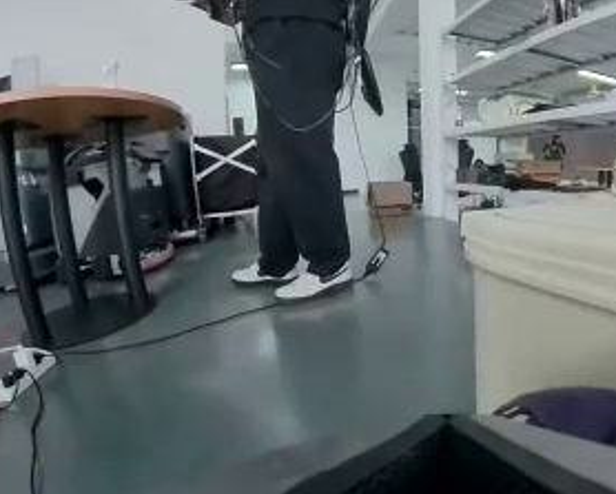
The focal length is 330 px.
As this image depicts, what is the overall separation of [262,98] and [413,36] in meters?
4.190

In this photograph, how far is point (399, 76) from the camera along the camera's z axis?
549.0cm

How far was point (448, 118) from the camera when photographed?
2431 millimetres

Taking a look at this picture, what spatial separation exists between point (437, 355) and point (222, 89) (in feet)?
10.972

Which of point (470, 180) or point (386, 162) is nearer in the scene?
point (470, 180)

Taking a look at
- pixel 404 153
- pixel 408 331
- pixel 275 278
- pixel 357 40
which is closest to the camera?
pixel 408 331

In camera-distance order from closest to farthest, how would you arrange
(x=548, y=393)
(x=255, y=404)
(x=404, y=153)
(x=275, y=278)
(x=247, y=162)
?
(x=548, y=393) → (x=255, y=404) → (x=275, y=278) → (x=247, y=162) → (x=404, y=153)

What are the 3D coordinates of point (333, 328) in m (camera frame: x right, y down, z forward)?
(0.070, 0.248, 1.014)

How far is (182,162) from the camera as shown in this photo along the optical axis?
2.601 metres

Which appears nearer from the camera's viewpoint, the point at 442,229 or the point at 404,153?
the point at 442,229

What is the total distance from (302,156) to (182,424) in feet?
2.796

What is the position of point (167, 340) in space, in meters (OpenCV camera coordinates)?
(-0.456, 0.286, 1.094)

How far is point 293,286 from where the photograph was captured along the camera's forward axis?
130.8cm

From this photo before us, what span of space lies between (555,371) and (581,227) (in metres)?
0.114

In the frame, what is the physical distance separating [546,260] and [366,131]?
234.33 inches

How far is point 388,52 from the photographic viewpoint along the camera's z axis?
483.4cm

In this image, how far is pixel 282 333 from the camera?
1.038 metres

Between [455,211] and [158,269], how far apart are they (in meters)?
2.229

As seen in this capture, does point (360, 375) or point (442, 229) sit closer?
point (360, 375)

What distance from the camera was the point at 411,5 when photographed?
3211mm

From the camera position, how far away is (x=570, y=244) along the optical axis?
167 millimetres

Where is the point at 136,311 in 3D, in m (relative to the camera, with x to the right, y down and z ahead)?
(-0.686, 0.243, 1.359)

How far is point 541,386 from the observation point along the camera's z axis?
0.681 feet
